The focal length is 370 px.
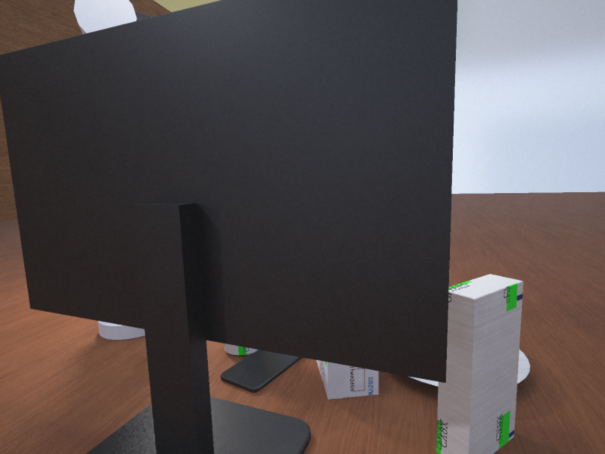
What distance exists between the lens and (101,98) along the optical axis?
379 mm

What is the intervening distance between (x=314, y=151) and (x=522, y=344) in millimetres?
569

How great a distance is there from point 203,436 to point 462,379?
10.45 inches

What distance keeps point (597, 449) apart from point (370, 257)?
358 millimetres

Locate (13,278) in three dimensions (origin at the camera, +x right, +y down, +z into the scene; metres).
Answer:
(-0.925, 0.164, 1.175)

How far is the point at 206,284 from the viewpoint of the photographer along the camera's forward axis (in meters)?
0.361

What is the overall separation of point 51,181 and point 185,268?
0.739ft

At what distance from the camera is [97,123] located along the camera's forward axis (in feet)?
1.265

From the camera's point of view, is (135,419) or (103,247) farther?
(135,419)

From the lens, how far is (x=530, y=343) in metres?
0.642

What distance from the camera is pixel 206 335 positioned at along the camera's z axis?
1.217 ft

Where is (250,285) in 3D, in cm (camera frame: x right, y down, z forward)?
(-4.8, 5.5, 34.1)

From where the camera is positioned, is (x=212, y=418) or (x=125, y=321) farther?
(x=212, y=418)

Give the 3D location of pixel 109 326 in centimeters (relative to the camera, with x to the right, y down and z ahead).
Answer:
(-36.5, 18.8, 69.2)

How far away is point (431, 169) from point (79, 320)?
2.725 ft

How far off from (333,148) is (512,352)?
0.301 meters

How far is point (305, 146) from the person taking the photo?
0.301 m

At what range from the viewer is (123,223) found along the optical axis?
1.287ft

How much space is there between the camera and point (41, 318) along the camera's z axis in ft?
2.689

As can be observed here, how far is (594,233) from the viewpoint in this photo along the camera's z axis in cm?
166.0
